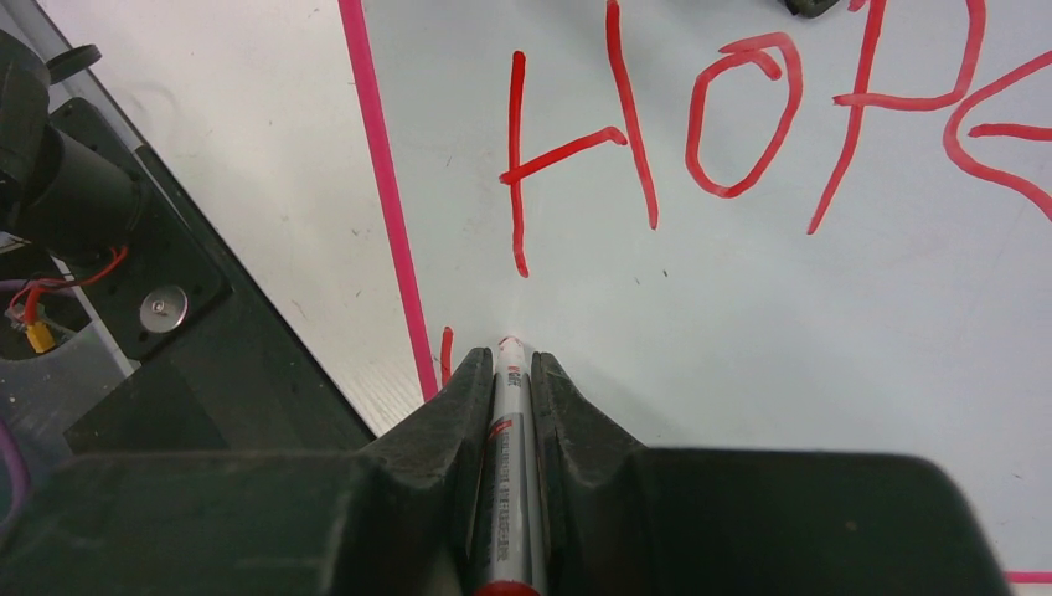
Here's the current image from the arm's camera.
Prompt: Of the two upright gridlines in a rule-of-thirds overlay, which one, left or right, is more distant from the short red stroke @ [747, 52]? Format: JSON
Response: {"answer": "left"}

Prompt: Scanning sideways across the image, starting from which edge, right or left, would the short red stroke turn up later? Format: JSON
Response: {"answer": "left"}

